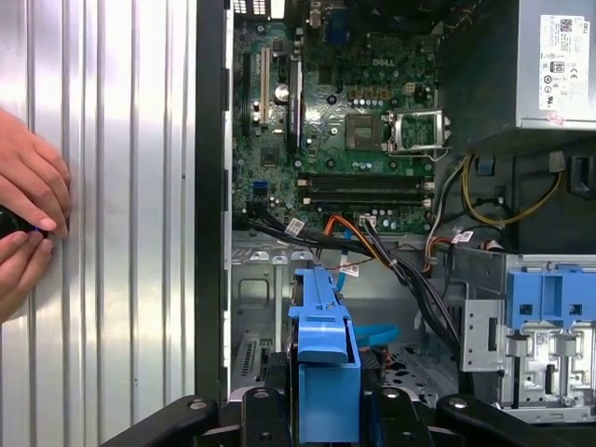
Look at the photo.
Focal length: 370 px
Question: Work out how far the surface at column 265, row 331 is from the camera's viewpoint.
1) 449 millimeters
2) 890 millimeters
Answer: 1)

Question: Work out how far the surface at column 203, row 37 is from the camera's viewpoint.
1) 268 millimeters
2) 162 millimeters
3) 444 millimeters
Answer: 1)

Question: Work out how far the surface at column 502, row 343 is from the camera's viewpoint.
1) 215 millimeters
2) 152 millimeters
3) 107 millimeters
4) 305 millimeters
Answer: 4)

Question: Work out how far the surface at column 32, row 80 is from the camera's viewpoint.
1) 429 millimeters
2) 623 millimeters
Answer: 1)

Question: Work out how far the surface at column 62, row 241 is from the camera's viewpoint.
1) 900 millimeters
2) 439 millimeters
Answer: 2)

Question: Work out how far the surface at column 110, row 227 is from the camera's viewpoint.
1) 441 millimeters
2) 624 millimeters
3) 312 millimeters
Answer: 1)

